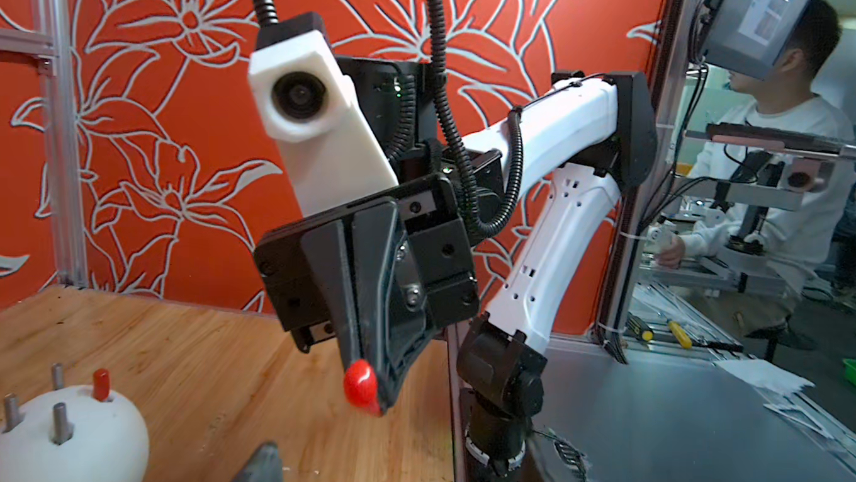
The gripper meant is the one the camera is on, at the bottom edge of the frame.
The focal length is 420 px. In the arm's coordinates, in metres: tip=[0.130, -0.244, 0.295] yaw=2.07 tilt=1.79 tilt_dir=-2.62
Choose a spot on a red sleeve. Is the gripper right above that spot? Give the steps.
Red sleeve: pixel (101, 384)
Going straight down, the gripper lands: below the picture
Gap right in the picture: about -0.236 m
Gap up in the picture: about 0.229 m
Picture right, in the arm's axes = (cos(yaw), sin(yaw)) = (cos(2.07), sin(2.07)) = (-0.479, 0.878)
Picture up, in the arm's axes = (-sin(yaw), cos(yaw)) = (-0.878, -0.479)
Move = gap right * picture right + gap up * picture up = -0.236 * (-0.479, 0.878) + 0.229 * (-0.878, -0.479) = (-0.088, -0.317) m
Target = tip + move = (0.130, -0.244) + (-0.088, -0.317) = (0.042, -0.561) m
Distance to move = sqrt((-0.088)^2 + (-0.317)^2) = 0.329 m
Lined up (within 0.02 m)? 0.329 >= 0.02, so no
